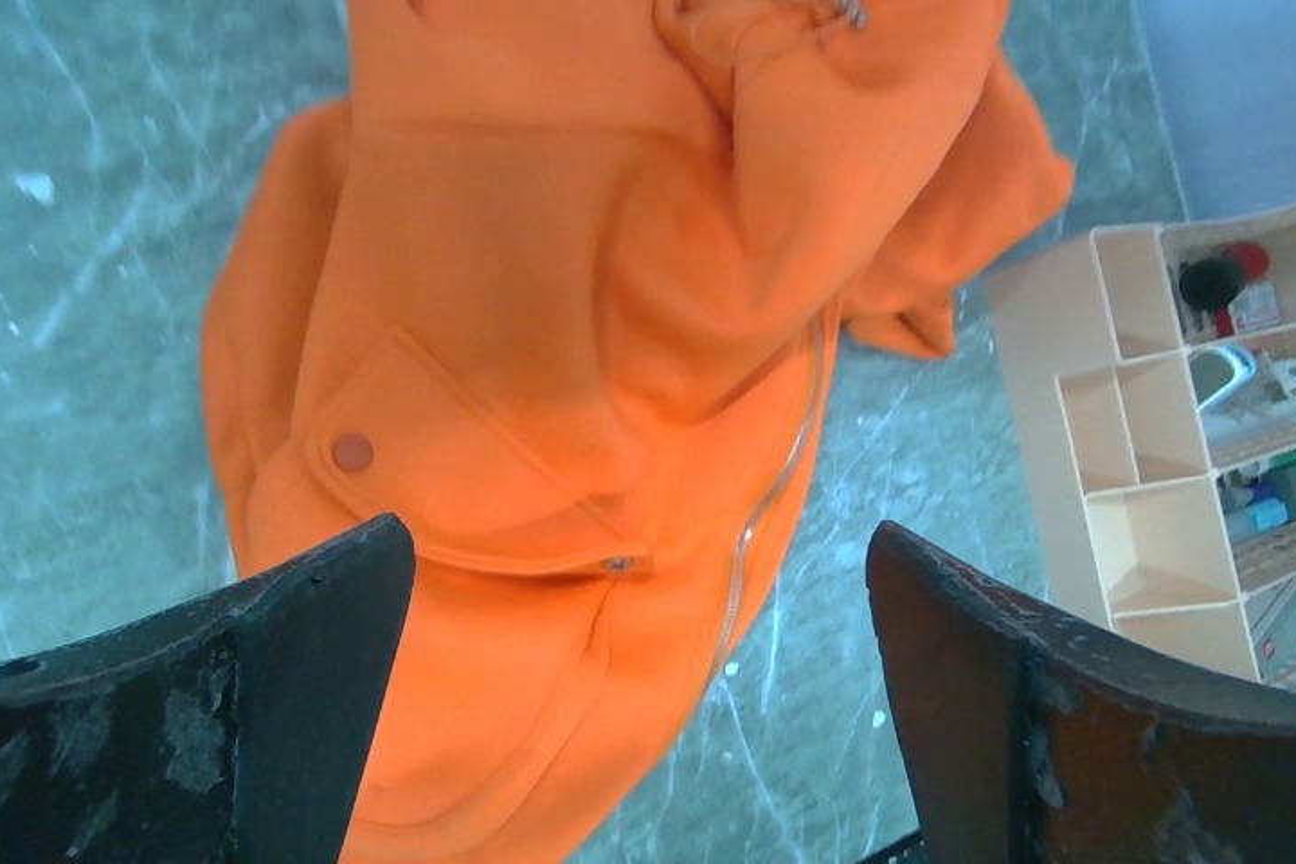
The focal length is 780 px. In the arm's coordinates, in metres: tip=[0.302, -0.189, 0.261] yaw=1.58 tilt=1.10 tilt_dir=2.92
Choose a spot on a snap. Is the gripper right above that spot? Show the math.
Snap: pixel (351, 450)
Spot straight below the gripper: (459, 546)
Offset right in the image ≈ -0.047 m
Offset up in the image ≈ 0.037 m
Image right, in the arm's axes = (cos(yaw), sin(yaw)) = (cos(1.58), sin(1.58)) = (-0.009, 1.000)
Image up, in the arm's axes = (-sin(yaw), cos(yaw)) = (-1.000, -0.009)
Move = offset right · image right + offset up · image up = -0.047 · (-0.009, 1.000) + 0.037 · (-1.000, -0.009) = (-0.037, -0.047) m
Target = tip + move = (0.302, -0.189) + (-0.037, -0.047) = (0.265, -0.236) m
Distance to move = √((-0.037)² + (-0.047)²) = 0.060 m
Lined up (within 0.02 m)? 0.060 ≥ 0.02, so no
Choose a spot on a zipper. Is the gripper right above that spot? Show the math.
Zipper: pixel (737, 585)
Spot straight below the gripper: (459, 546)
Offset right in the image ≈ 0.134 m
Offset up in the image ≈ -0.017 m
Image right, in the arm's axes = (cos(yaw), sin(yaw)) = (cos(1.58), sin(1.58)) = (-0.009, 1.000)
Image up, in the arm's axes = (-sin(yaw), cos(yaw)) = (-1.000, -0.009)
Move = offset right · image right + offset up · image up = 0.134 · (-0.009, 1.000) + (-0.017) · (-1.000, -0.009) = (0.016, 0.134) m
Target = tip + move = (0.302, -0.189) + (0.016, 0.134) = (0.318, -0.055) m
Distance to move = √(0.016² + 0.134²) = 0.135 m
Lined up (within 0.02 m)? 0.135 ≥ 0.02, so no
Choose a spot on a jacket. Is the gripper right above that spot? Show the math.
Jacket: pixel (594, 270)
Spot straight below the gripper: (459, 546)
Offset right in the image ≈ 0.044 m
Offset up in the image ≈ 0.117 m
Image right, in the arm's axes = (cos(yaw), sin(yaw)) = (cos(1.58), sin(1.58)) = (-0.009, 1.000)
Image up, in the arm's axes = (-sin(yaw), cos(yaw)) = (-1.000, -0.009)
Move = offset right · image right + offset up · image up = 0.044 · (-0.009, 1.000) + 0.117 · (-1.000, -0.009) = (-0.117, 0.043) m
Target = tip + move = (0.302, -0.189) + (-0.117, 0.043) = (0.185, -0.146) m
Distance to move = √((-0.117)² + 0.043²) = 0.125 m
Lined up (within 0.02 m)? 0.125 ≥ 0.02, so no
